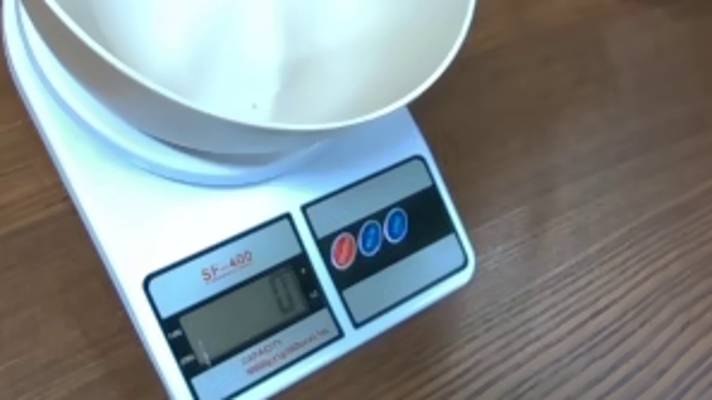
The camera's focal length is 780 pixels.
- How far back from the lens is pixel (x=37, y=183)? Reply in plain English.
- The range from the camera to pixel (x=37, y=183) is 12 inches.
- What distance is pixel (x=401, y=262) from the camera at? Reply in plain English.
- The estimated depth of pixel (x=401, y=262) from the camera is 13 inches.
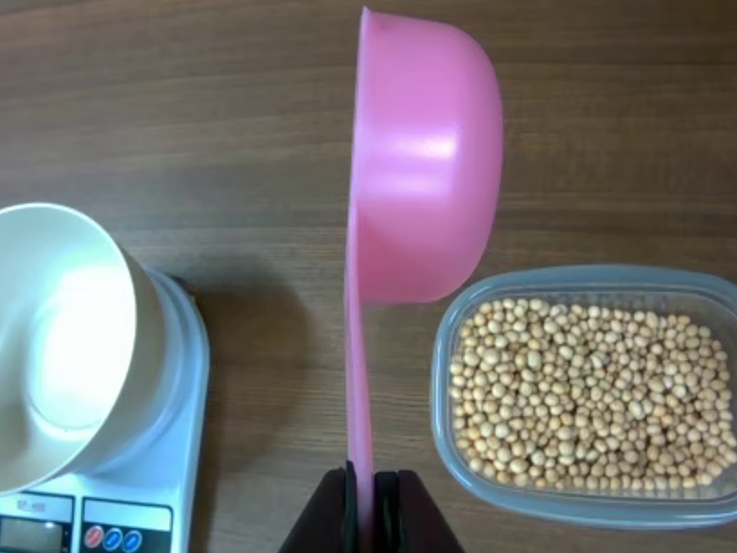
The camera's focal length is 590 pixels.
- How far back from the lens is pixel (x=496, y=334)? Reply in plain English.
- The range from the camera to pixel (x=496, y=334) is 12 inches.
- What distance is pixel (x=516, y=352) from the camera at? Reply in plain English.
- The estimated depth of pixel (x=516, y=352) from the camera is 12 inches.
